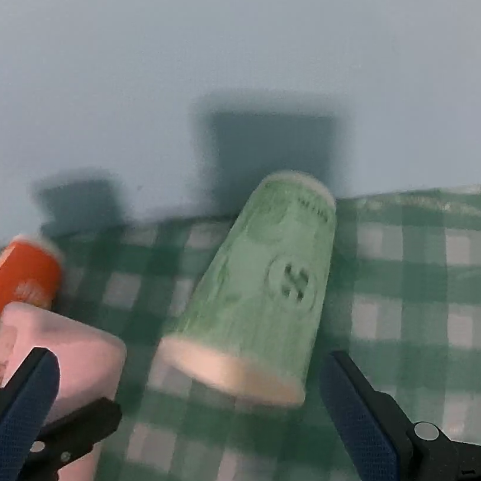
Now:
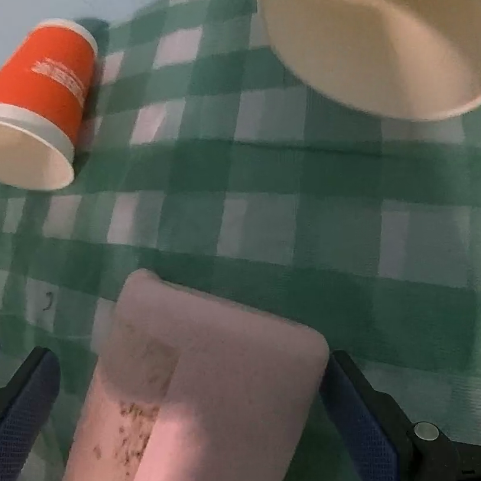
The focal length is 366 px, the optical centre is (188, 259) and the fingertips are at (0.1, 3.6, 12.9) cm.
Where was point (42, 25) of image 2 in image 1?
[21, 239]
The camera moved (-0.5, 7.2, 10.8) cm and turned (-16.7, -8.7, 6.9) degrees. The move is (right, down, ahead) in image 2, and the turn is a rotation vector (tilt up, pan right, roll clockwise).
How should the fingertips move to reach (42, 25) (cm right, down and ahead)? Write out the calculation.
Same point in image 1: (21, 239)
Lens distortion: too large to triangulate
Estimated depth ≈ 20.8 cm
Right of the camera ≈ -10.5 cm
Down from the camera ≈ -16.8 cm
From the fingertips = (right, down, depth) - fingertips = (-10.5, -16.8, 20.8) - (0.1, 3.6, 12.9) = (-10.6, -20.4, 7.9) cm
Between the fingers? no
